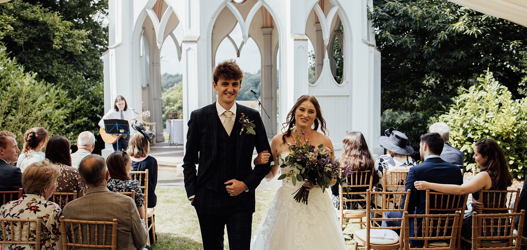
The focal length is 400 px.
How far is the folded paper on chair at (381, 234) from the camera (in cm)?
393.2
